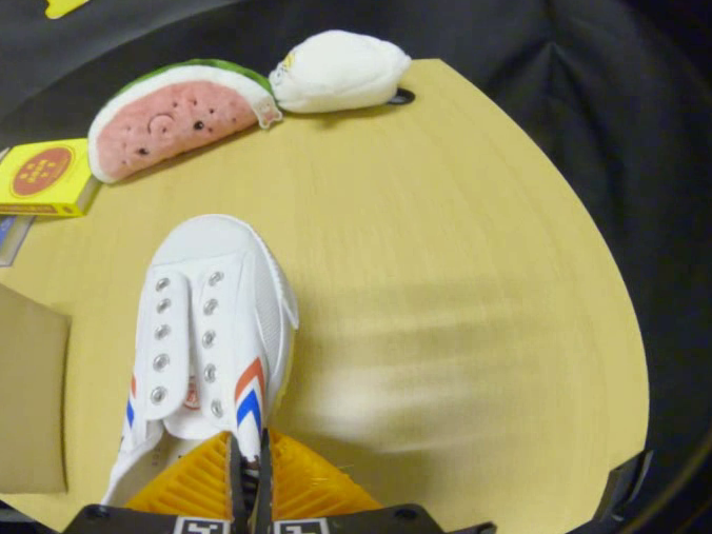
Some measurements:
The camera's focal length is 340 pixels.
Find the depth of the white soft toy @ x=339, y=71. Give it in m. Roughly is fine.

0.35 m

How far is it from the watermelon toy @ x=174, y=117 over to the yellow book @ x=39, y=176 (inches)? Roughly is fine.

12 in

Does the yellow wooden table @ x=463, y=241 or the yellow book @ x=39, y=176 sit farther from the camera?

The yellow book

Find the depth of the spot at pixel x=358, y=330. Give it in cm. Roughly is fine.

28 cm

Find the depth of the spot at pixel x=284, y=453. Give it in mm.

107 mm

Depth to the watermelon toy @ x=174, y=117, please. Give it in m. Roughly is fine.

0.36 m

